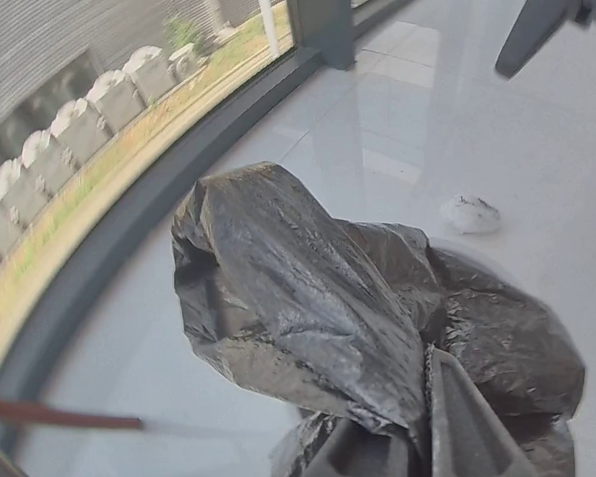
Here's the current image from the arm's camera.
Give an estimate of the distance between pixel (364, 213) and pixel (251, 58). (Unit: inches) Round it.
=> approx 21 inches
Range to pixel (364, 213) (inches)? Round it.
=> Maybe 24 inches.
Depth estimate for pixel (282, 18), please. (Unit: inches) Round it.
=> That's 32 inches.
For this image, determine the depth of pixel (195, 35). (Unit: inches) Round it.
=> It's 26 inches away.
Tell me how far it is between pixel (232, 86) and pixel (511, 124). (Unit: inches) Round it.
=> Around 28 inches, point to point.
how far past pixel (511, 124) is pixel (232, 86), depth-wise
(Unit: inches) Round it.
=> 6 inches more distance.
